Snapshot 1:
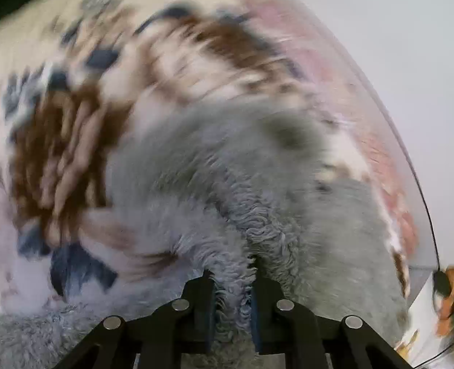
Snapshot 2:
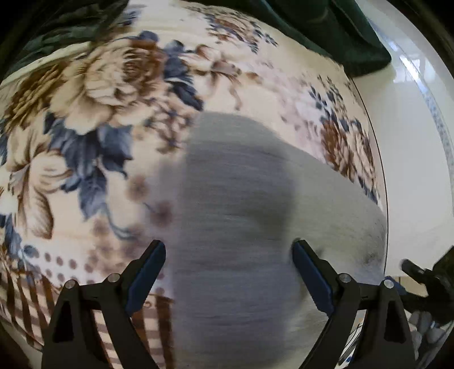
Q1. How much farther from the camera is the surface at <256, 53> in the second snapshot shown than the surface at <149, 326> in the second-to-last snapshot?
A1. 21.4 cm.

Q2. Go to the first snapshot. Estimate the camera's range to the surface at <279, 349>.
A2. 5.7 cm.

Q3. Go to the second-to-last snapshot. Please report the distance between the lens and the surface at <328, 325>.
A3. 6.0 cm.

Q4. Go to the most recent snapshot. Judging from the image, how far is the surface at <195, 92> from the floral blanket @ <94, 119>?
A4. 13.9 cm.

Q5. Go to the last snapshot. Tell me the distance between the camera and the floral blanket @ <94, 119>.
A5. 15.0 cm.

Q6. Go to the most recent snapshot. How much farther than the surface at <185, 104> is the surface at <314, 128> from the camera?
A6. 9.3 cm.

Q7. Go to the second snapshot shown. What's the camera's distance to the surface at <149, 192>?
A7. 17.4 cm.

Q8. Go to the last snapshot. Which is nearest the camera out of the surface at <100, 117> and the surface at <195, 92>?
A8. The surface at <100, 117>.

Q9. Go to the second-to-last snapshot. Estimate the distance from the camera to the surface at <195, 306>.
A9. 7.1 cm.

